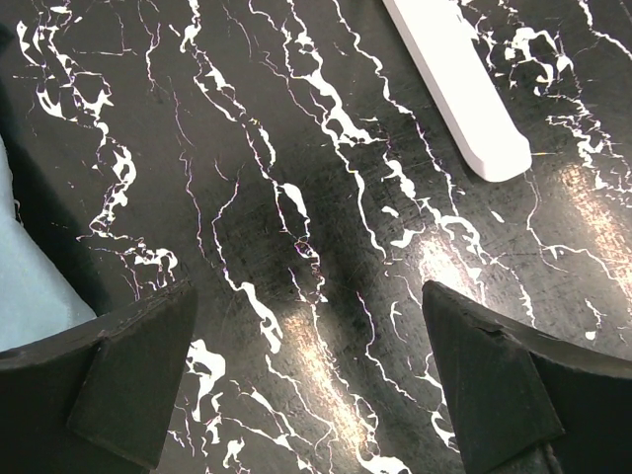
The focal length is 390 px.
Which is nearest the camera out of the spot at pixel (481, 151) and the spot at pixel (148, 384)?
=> the spot at pixel (148, 384)
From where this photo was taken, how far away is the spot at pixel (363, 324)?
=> approximately 10.1 inches
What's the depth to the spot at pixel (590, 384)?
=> approximately 2.4 inches
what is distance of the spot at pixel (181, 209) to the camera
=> approximately 10.6 inches
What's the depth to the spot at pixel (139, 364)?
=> approximately 3.9 inches
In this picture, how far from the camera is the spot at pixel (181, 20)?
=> approximately 10.7 inches
